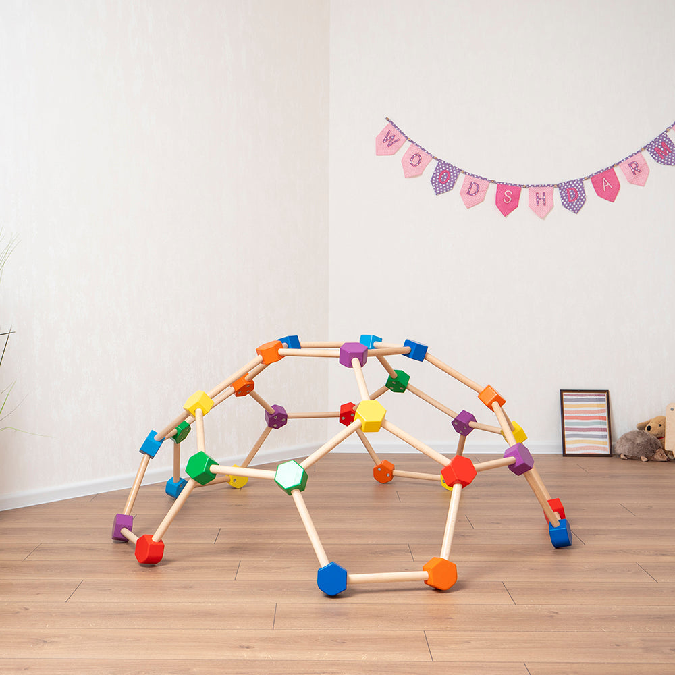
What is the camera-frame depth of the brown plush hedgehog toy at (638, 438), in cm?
284.0
